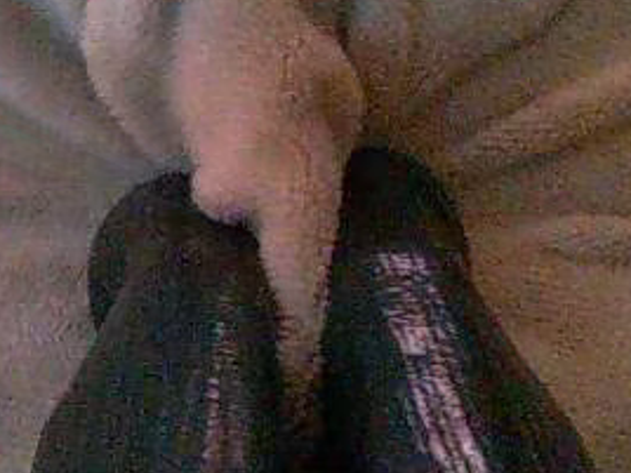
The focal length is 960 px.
The spot at pixel 241,403 sits 62 millimetres from the camera.
The spot at pixel 147,144 sits 87 millimetres from the camera.
In camera coordinates, the spot at pixel 295,241 has a depth of 71 millimetres.
The spot at pixel 264,22 lies at roughly 77 millimetres from the camera.
The segment joining the spot at pixel 295,241 and the spot at pixel 490,78 has a length of 38 millimetres.
The direct distance between the spot at pixel 500,403 and the spot at pixel 241,403 works out to 17 millimetres.
Relative to the camera, the spot at pixel 490,78 sits at a depth of 99 millimetres.
The spot at pixel 582,163 lies at roughly 103 millimetres from the camera.
